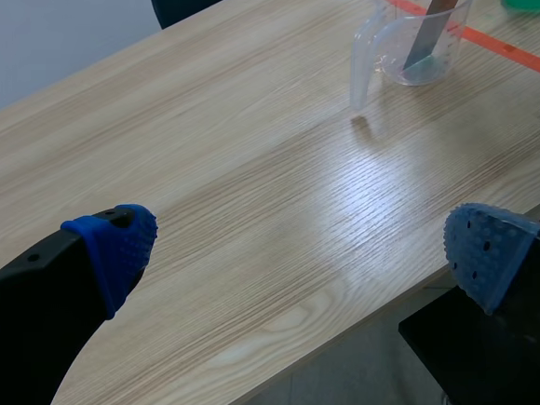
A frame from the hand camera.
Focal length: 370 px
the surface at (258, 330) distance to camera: 0.279 meters.
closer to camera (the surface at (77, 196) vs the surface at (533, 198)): The surface at (533, 198).
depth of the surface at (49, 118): 0.540 meters.
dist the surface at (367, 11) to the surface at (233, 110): 0.248 meters.
